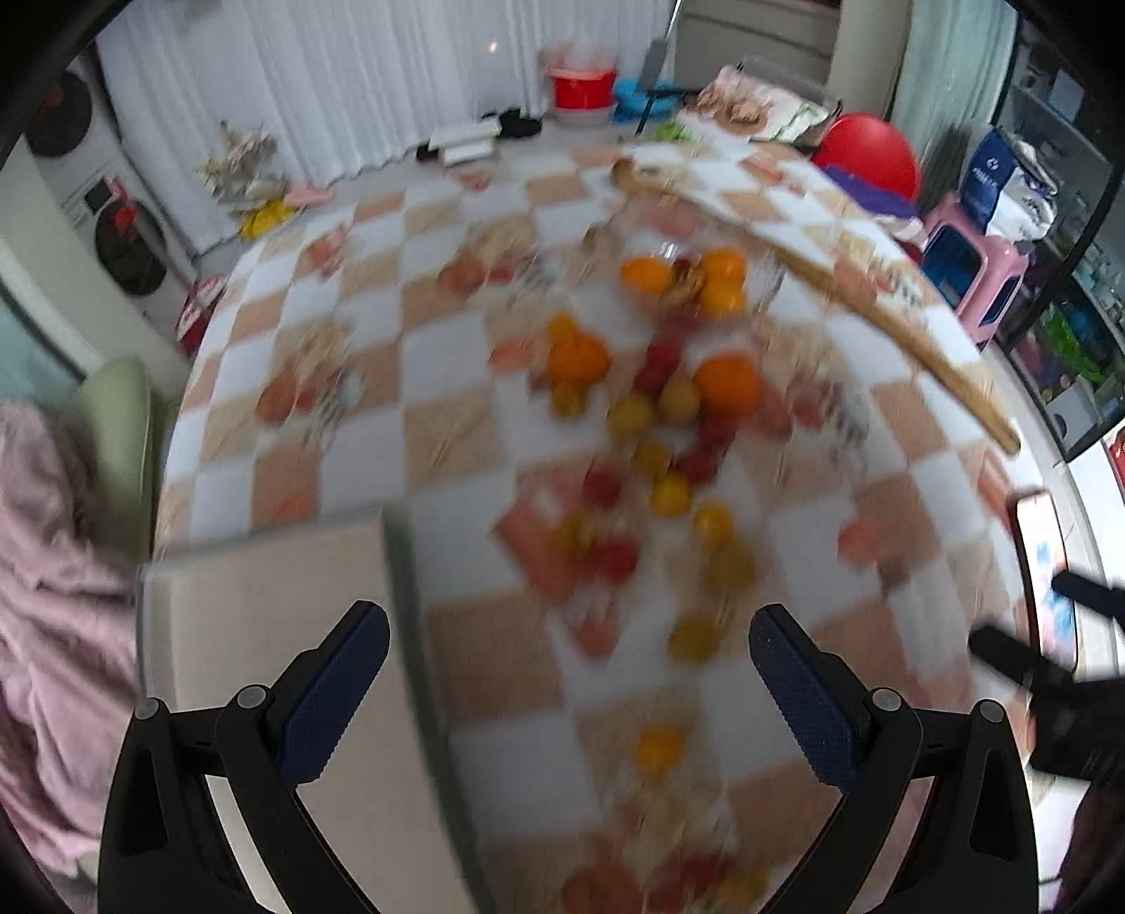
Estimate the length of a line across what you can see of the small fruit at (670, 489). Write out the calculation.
True size ≈ 2.3 cm
Edge pixels: (670, 472), (670, 517)
Size in pixels = 517 - 472 = 45 px
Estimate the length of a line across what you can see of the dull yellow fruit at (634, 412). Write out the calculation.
True size ≈ 2.7 cm
Edge pixels: (607, 418), (655, 409)
Size in pixels = sqrt((655 - 607)^2 + (418 - 409)^2) = 49 px
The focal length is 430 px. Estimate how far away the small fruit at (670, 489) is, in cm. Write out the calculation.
Depth = focal length * true size / size in pixels = 430 * 2.3 / 45 = 22.0 cm
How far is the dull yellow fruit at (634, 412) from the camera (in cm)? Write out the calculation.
Depth = focal length * true size / size in pixels = 430 * 2.7 / 49 = 23.7 cm
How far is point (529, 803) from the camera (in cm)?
17.1
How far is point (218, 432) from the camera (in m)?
0.269
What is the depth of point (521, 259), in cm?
32.1
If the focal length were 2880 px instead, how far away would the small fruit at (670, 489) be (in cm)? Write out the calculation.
Depth = focal length * true size / size in pixels = 2880 * 2.3 / 45 = 147.2 cm
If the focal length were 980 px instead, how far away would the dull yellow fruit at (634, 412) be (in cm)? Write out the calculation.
Depth = focal length * true size / size in pixels = 980 * 2.7 / 49 = 54.0 cm
